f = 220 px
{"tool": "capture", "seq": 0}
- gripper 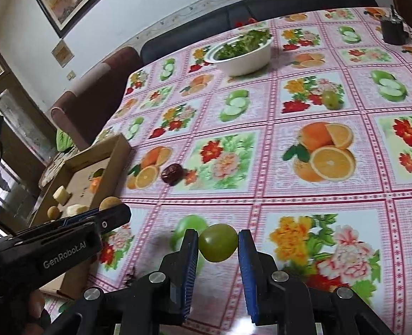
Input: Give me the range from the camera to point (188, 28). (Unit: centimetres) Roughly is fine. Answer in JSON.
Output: {"answer_cm": 140}
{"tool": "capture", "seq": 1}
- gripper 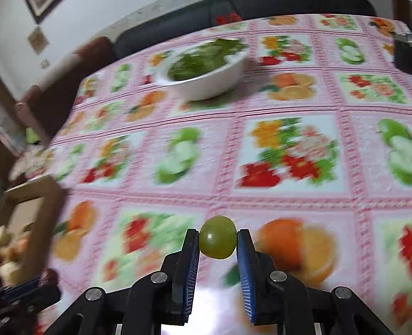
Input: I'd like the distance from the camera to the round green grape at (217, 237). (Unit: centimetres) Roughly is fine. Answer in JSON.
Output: {"answer_cm": 11}
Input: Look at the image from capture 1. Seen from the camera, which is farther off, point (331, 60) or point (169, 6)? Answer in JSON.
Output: {"answer": "point (169, 6)"}
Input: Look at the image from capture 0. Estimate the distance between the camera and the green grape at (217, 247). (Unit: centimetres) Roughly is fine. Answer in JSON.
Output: {"answer_cm": 12}
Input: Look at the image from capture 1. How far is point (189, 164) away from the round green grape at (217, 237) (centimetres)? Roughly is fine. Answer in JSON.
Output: {"answer_cm": 13}
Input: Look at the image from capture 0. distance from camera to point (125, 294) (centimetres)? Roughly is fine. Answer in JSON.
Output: {"answer_cm": 7}
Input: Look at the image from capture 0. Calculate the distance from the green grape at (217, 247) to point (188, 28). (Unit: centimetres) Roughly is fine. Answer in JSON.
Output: {"answer_cm": 169}
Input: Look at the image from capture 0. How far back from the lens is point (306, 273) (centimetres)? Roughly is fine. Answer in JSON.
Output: {"answer_cm": 13}
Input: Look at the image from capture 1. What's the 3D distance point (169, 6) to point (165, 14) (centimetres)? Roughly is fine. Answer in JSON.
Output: {"answer_cm": 10}
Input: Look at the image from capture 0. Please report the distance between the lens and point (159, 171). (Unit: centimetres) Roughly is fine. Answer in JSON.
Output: {"answer_cm": 31}
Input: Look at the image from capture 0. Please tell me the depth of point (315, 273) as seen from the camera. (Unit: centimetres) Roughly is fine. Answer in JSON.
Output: {"answer_cm": 13}
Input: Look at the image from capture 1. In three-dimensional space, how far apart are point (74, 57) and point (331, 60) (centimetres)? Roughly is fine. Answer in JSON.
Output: {"answer_cm": 167}
